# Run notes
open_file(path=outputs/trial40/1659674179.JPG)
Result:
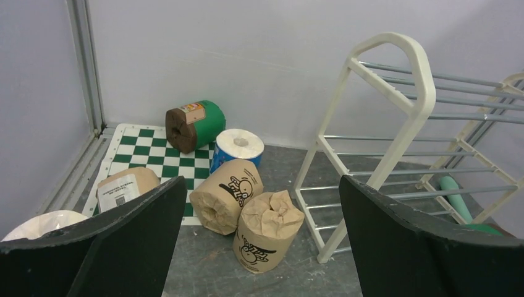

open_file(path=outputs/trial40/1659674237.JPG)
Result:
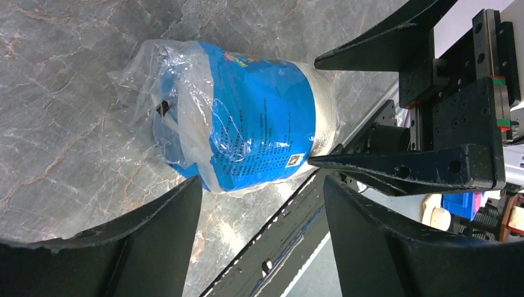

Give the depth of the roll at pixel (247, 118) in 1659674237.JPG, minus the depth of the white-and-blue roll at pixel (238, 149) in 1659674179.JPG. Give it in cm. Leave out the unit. -43
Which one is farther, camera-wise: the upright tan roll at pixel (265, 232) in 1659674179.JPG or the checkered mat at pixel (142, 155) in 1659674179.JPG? checkered mat
